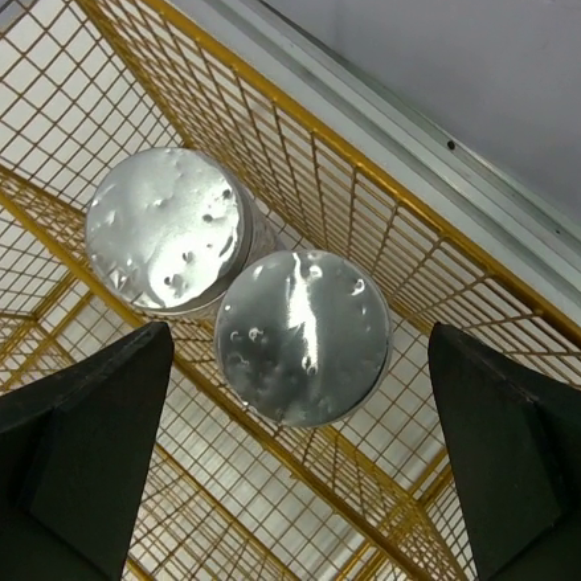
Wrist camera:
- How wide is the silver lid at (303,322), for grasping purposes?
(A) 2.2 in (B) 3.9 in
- A
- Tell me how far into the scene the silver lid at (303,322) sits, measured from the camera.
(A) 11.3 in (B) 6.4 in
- B
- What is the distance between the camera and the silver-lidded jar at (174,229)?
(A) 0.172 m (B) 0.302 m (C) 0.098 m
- A
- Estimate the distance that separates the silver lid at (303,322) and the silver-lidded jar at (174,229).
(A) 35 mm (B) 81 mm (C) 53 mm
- C
